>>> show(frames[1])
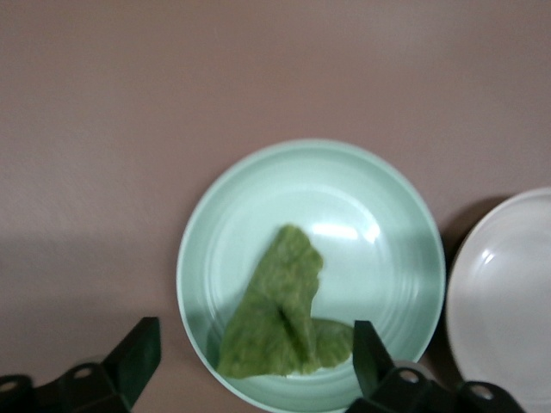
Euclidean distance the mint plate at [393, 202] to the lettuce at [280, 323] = 12.5 centimetres
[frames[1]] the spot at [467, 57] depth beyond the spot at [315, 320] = 4.6 centimetres
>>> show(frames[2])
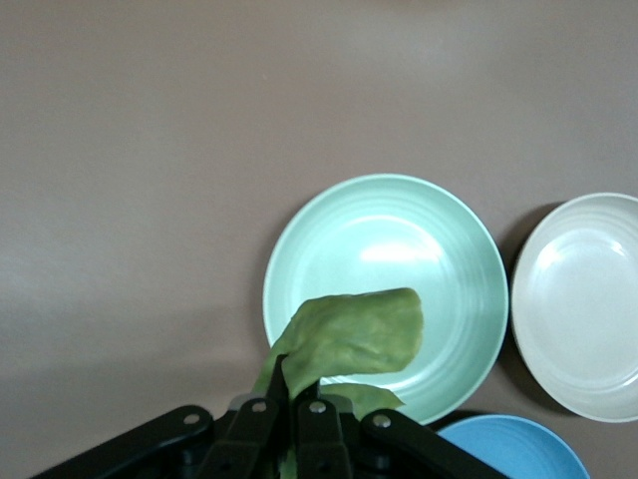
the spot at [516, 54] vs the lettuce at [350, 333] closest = the lettuce at [350, 333]
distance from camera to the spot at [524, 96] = 36.2 centimetres
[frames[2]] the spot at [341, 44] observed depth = 33.5 centimetres
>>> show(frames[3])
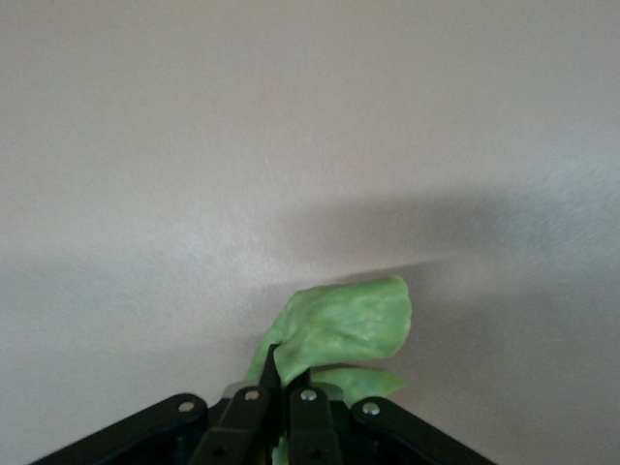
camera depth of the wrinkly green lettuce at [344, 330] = 13.9 centimetres
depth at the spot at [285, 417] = 12.6 centimetres
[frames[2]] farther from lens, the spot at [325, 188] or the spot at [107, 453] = the spot at [325, 188]
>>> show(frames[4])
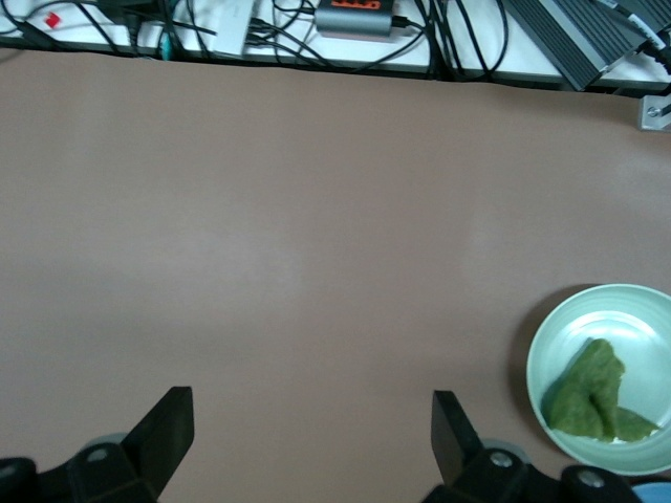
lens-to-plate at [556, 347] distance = 45.2 centimetres
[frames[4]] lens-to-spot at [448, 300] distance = 47.2 centimetres
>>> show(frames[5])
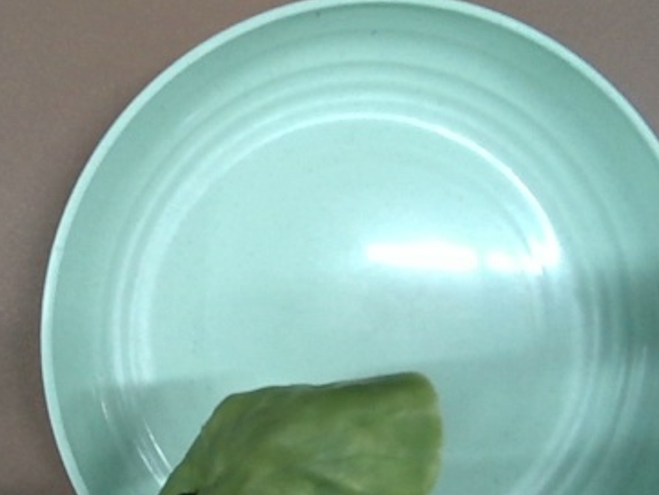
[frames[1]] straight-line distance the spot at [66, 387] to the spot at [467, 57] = 35.5 centimetres
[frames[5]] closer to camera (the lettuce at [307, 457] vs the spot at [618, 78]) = the lettuce at [307, 457]
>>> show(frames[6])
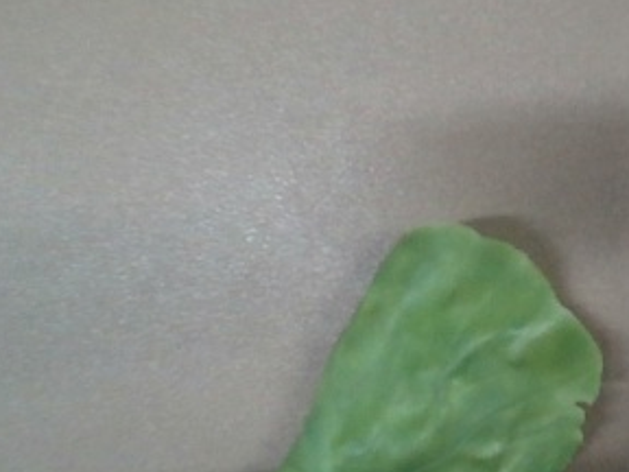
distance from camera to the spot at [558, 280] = 16.9 centimetres
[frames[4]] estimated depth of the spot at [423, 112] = 49.1 centimetres
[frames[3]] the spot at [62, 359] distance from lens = 20.1 centimetres
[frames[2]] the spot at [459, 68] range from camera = 35.2 centimetres
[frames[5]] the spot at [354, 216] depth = 22.4 centimetres
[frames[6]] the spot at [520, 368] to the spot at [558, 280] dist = 2.1 centimetres
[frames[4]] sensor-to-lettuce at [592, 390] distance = 43.1 centimetres
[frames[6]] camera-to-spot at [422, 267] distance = 16.5 centimetres
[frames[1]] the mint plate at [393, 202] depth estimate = 25.9 centimetres
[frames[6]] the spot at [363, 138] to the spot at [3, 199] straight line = 8.0 centimetres
